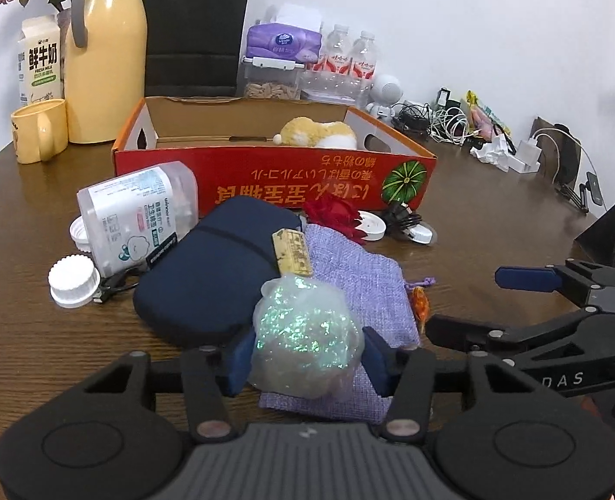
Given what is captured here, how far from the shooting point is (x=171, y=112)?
40.7cm

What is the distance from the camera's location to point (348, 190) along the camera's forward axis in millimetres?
321

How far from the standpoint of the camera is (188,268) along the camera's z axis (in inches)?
6.97

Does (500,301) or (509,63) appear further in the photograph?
(509,63)

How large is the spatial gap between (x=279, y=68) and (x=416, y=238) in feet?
1.396

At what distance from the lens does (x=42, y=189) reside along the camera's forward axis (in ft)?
0.940

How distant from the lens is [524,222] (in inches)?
17.25

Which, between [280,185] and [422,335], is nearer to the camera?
[422,335]

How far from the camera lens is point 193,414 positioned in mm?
64

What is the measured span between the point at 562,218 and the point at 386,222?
49.7cm

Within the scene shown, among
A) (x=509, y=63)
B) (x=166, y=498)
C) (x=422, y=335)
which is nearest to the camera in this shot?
(x=166, y=498)

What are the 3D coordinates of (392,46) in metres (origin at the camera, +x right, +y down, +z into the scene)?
(0.213, -0.516, 0.683)

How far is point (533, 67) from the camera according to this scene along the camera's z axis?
796mm

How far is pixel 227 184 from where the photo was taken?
0.270m

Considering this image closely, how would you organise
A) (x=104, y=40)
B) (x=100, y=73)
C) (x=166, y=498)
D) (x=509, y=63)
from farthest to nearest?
(x=509, y=63), (x=100, y=73), (x=104, y=40), (x=166, y=498)

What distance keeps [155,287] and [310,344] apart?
9.2 centimetres

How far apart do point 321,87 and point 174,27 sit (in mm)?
350

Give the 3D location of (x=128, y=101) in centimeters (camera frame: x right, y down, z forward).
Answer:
(-27.7, -23.0, 40.6)

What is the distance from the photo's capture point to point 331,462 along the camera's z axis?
4.9cm

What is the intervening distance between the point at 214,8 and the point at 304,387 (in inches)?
24.04

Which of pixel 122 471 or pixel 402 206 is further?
pixel 402 206

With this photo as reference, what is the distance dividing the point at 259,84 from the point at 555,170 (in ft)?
3.025

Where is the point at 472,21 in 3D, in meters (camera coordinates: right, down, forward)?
(0.469, -0.657, 0.665)
